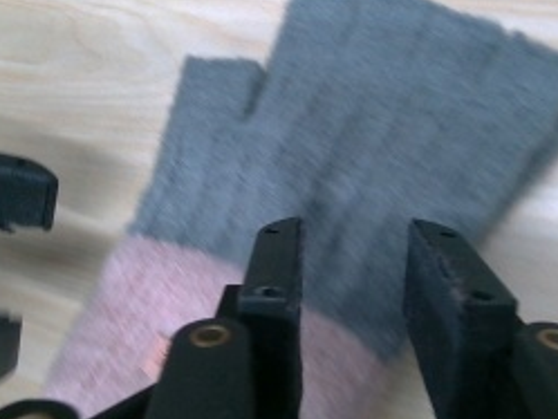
Along the camera's viewing axis, point (x=135, y=263) is 6.2 inches out.
The distance from the camera to point (x=310, y=39) is 6.6 inches.
From point (x=77, y=343) to point (x=234, y=402) it is 4.6 inches.
Point (x=234, y=402) sits 2.2 inches from the camera.
Between point (x=234, y=395) and point (x=321, y=57), the one closer to the camera is point (x=234, y=395).
From where the picture was taken, point (x=77, y=343) is about 6.2 inches away.
From the viewpoint of this photo, point (x=319, y=312) is 5.5 inches away.
